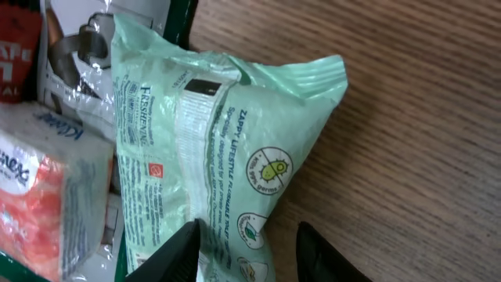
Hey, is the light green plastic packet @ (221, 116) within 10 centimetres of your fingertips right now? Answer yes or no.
Yes
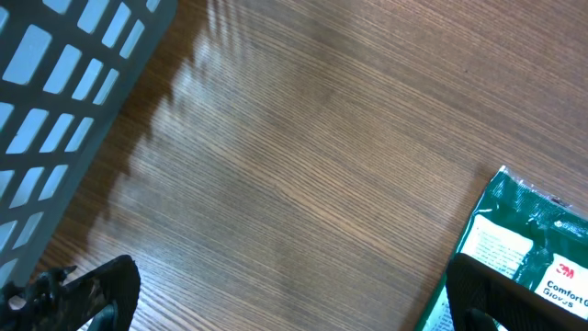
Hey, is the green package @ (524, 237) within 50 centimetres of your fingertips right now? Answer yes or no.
Yes
